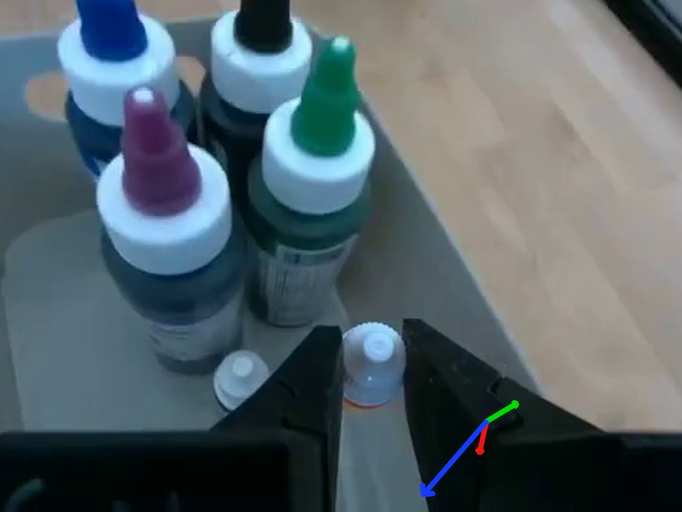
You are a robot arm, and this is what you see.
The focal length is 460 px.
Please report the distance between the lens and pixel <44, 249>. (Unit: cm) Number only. 17.8
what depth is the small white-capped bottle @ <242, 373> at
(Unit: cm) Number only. 13.3
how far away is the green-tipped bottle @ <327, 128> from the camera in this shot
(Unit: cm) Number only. 9.8
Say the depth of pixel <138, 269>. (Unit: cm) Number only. 9.8
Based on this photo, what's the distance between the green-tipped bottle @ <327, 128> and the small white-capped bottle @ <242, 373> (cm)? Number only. 7.5
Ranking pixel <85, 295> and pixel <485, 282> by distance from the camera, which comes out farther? pixel <485, 282>
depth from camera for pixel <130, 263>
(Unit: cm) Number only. 9.6
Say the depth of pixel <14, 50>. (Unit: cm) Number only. 12.6
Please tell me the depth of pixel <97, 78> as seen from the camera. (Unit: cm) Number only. 10.3
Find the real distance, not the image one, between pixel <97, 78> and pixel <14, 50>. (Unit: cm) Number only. 4.6
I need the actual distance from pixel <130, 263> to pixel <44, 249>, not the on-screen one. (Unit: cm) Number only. 10.9
